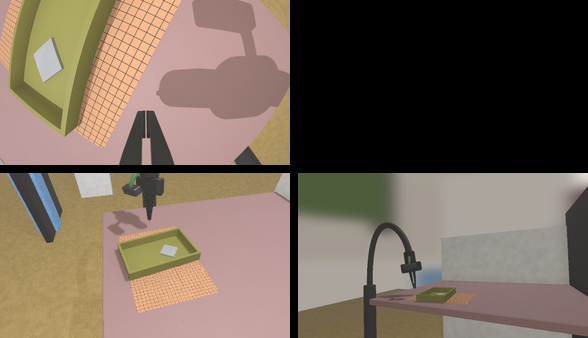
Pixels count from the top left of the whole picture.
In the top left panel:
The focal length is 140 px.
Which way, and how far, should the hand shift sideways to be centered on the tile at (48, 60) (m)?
Left: 0.14 m

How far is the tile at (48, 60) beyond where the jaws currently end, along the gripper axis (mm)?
59 mm

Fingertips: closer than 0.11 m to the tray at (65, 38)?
No

